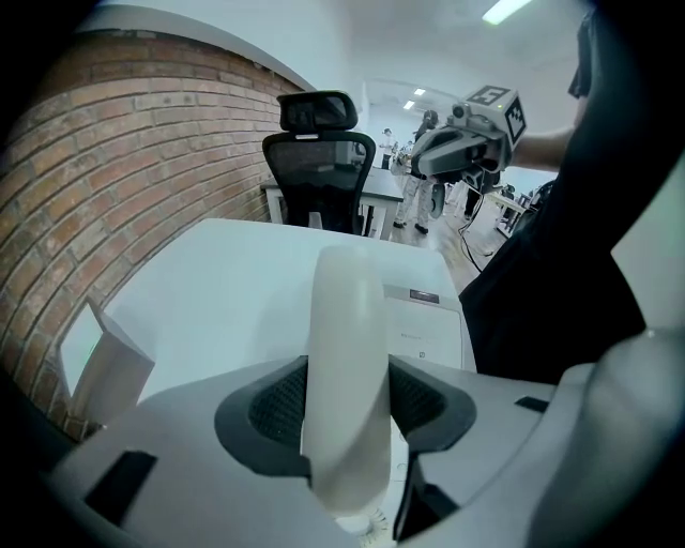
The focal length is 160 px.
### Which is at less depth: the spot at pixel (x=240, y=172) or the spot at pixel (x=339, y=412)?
The spot at pixel (x=339, y=412)

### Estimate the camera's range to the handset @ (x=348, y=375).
7.8 cm

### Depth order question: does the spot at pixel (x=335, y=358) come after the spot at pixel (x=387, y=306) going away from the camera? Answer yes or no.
No

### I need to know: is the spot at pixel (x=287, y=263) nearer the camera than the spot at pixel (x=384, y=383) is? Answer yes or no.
No

